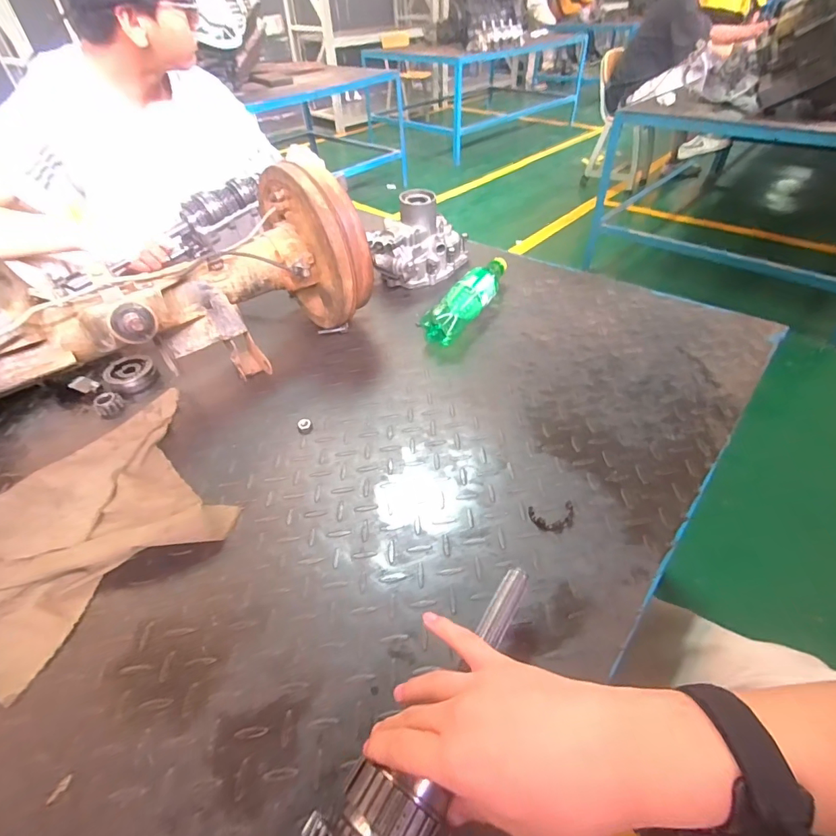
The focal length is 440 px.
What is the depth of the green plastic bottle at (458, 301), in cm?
72.3
